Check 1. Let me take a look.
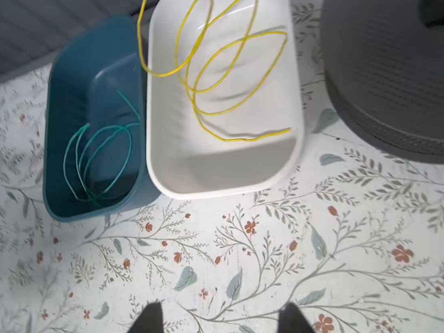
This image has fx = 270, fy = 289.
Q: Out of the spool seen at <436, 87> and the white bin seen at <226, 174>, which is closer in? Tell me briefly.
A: The spool, by the look of it.
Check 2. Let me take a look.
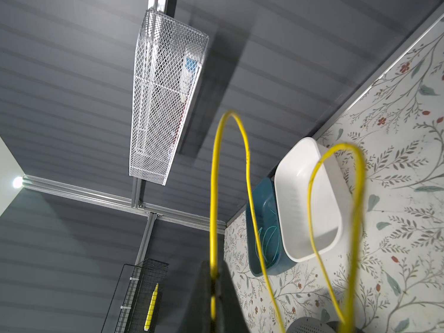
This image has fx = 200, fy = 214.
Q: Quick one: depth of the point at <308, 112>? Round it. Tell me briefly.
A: 21 in or so.
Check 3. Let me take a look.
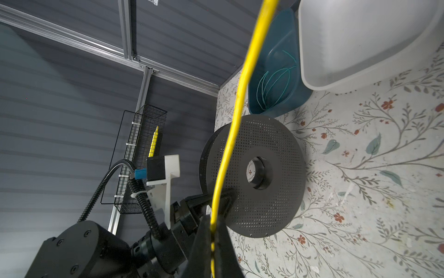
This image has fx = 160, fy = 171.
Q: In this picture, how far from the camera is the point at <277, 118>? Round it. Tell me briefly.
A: Looks like 17 in.
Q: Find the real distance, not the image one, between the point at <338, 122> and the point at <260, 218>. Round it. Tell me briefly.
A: They're about 9 in apart.
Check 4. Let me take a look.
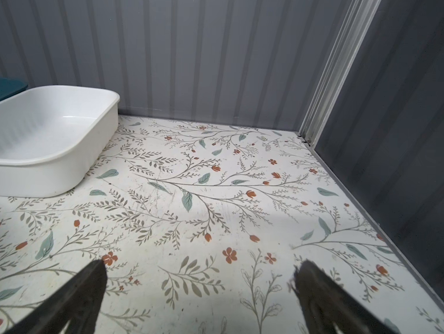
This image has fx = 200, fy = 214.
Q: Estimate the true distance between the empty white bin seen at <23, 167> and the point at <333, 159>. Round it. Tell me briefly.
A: That's roughly 22 in.
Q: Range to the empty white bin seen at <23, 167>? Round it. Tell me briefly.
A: Depth: 8 in.
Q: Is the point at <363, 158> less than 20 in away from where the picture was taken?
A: Yes.
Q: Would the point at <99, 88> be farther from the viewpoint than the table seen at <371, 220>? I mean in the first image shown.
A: Yes.
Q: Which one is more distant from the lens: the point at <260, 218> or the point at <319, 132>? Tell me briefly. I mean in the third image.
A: The point at <319, 132> is further away.
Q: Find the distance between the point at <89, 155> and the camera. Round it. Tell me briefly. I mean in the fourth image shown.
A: Looks like 10 in.
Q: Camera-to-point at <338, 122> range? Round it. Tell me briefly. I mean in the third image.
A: The point at <338, 122> sits about 11 in away.
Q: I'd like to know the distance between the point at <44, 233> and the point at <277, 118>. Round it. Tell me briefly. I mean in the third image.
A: 33 in or so.
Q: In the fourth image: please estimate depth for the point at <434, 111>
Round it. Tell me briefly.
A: Estimated at 12 in.
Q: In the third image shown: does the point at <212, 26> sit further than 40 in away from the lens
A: No.
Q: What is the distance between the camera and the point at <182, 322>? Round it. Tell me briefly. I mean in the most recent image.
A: Maybe 7 in.
